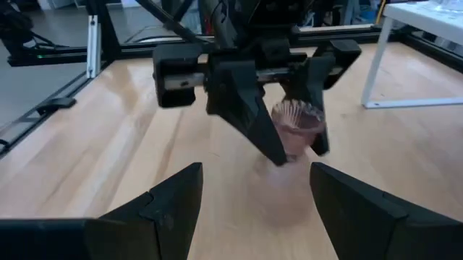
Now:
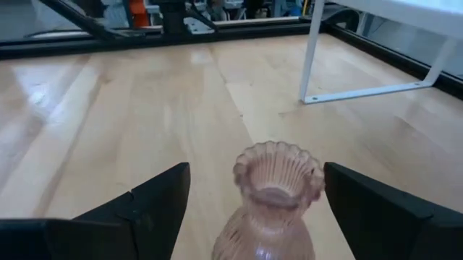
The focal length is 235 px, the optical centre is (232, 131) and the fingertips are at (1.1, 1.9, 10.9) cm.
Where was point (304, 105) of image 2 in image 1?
[366, 109]
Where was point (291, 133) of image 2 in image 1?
[348, 134]
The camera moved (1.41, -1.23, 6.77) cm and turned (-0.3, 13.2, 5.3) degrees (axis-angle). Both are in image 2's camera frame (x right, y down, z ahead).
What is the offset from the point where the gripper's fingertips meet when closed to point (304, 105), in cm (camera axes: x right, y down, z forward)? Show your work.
Match in image 1: (366, 109)
Lens distortion: small
Corrected for the turn = (366, 109) rotated by (0.3, -13.2, -5.3) degrees = (299, 101)
Disparity in x = 299 - 304 = -5 px, too small to triangulate
Depth ≈ 31.2 cm
Right of the camera ≈ 9.6 cm
Down from the camera ≈ -3.6 cm
Offset = (right, down, depth) - fingertips = (9.6, -3.6, 31.2) - (1.1, 1.9, 10.9) = (8.5, -5.5, 20.3) cm
Between the fingers? no
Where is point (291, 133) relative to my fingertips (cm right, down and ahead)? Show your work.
Match in image 1: (348, 134)
Lens distortion: small
Corrected for the turn = (348, 134) rotated by (0.3, -13.2, -5.3) degrees = (286, 125)
Disparity in y = 125 - 133 = -8 px, too small to triangulate
Depth ≈ 26.4 cm
Right of the camera = (x - centre x) × depth / focal length = (291 - 232) × 26.4 / 235 = 6.6 cm
Down from the camera = (y - centre y) × depth / focal length = (133 - 131) × 26.4 / 235 = 0.2 cm
Offset = (right, down, depth) - fingertips = (6.6, 0.2, 26.4) - (1.1, 1.9, 10.9) = (5.5, -1.7, 15.5) cm
Between the fingers? no
